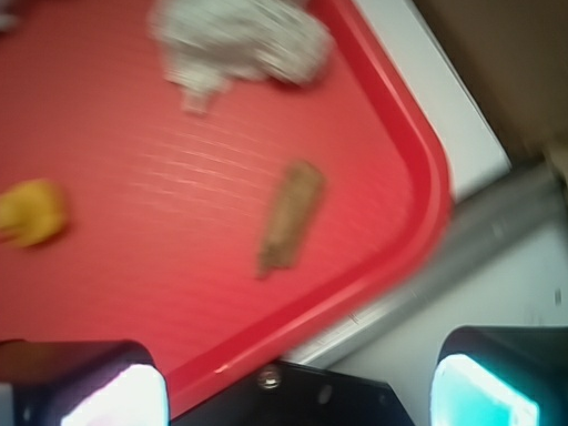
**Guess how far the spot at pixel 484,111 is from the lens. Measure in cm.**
23.1

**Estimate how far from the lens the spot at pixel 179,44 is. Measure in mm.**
201

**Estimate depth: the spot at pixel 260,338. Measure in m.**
0.186

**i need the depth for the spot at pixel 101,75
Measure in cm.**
21.1

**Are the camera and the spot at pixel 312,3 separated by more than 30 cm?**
No.

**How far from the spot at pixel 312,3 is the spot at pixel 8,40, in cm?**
18.4

